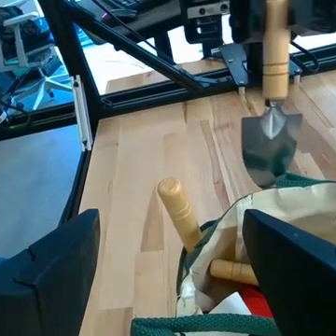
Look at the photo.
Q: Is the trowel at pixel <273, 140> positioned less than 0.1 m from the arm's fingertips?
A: no
